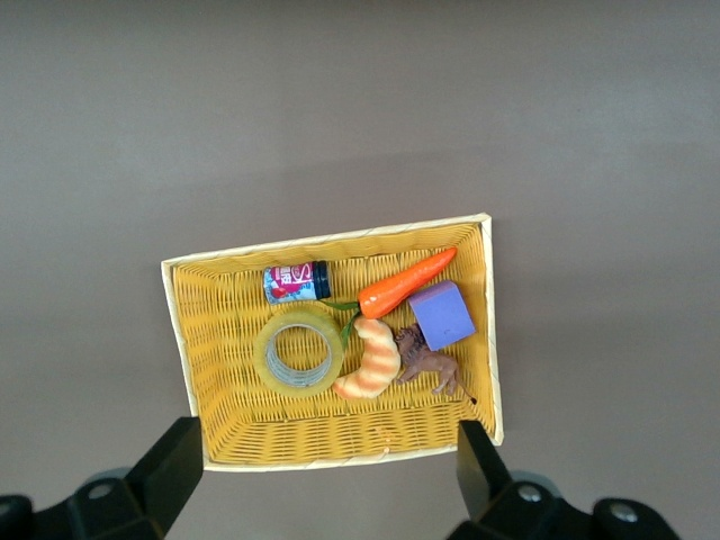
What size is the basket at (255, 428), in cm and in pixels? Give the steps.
Real span: about 38.4 cm
Edges: (184, 372), (493, 329)
Span in the image = sqrt((493 - 184)^2 + (372 - 329)^2) = 312 px
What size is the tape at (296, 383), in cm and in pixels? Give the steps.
Real span: about 11.2 cm
Edges: (253, 352), (343, 352)
Span in the image = 343 - 253 = 90 px
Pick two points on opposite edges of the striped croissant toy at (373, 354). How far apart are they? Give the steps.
Real span: about 10.2 cm
Edges: (359, 397), (384, 324)
Span in the image = sqrt((384 - 359)^2 + (397 - 324)^2) = 77 px
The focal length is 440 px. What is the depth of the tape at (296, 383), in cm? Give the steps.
Distance from the camera = focal length * real span / span in the image = 440 * 11.2 / 90 = 54.8 cm
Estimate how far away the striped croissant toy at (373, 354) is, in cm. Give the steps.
Distance from the camera = focal length * real span / span in the image = 440 * 10.2 / 77 = 58.3 cm
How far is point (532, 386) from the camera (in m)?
0.60
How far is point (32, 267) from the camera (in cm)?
57.6
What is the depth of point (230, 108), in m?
0.55
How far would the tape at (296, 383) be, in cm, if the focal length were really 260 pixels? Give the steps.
Distance from the camera = focal length * real span / span in the image = 260 * 11.2 / 90 = 32.4 cm
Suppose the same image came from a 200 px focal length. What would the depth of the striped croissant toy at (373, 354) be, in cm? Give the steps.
Distance from the camera = focal length * real span / span in the image = 200 * 10.2 / 77 = 26.5 cm
